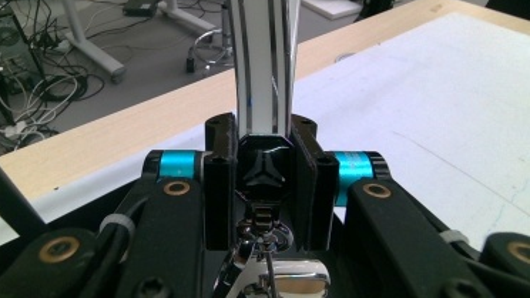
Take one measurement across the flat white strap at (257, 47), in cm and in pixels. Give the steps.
Actual size ≈ 2.0 cm
Edge pixels: (234, 47), (297, 47)
Size in the image = 297 - 234 = 63 px
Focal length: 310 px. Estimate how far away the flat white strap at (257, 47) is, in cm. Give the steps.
Distance from the camera = focal length * actual size / size in the image = 310 * 2.0 / 63 = 9.8 cm
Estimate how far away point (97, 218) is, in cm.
20.1
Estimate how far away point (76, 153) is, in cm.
29.0
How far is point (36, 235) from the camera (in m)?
0.156
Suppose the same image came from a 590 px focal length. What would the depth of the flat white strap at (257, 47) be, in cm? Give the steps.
Distance from the camera = focal length * actual size / size in the image = 590 * 2.0 / 63 = 18.7 cm
